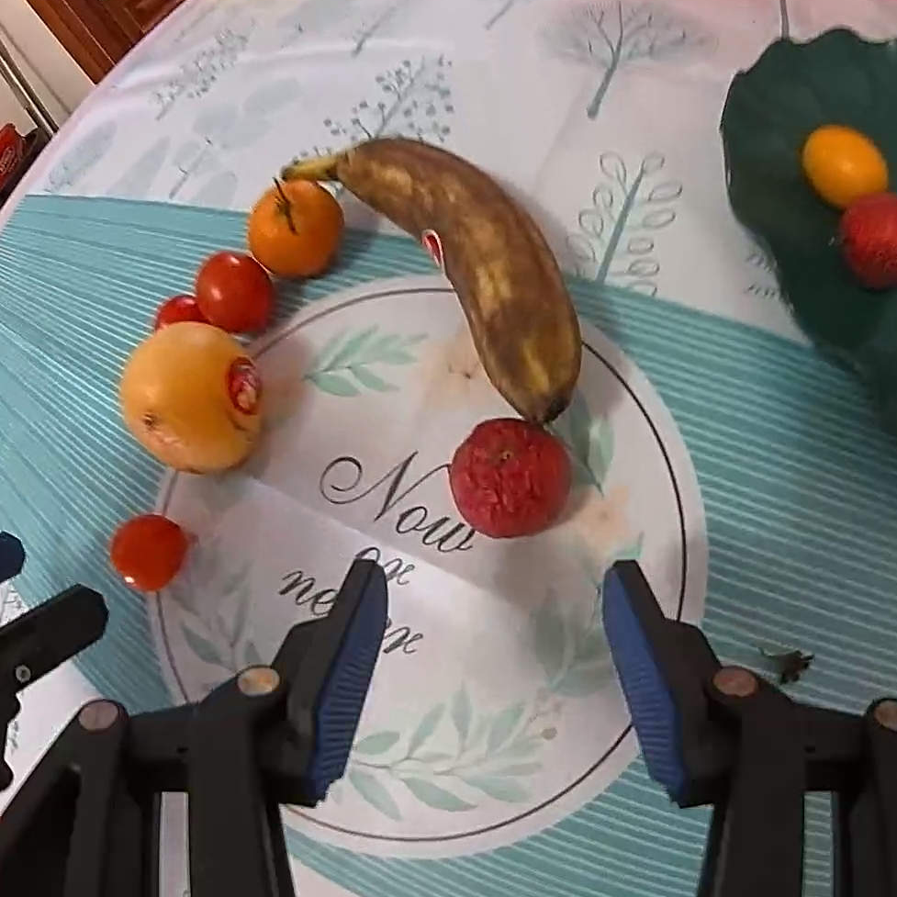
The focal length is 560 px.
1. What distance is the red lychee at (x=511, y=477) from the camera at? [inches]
approx. 5.8 in
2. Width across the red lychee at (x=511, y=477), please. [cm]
approx. 3.4 cm
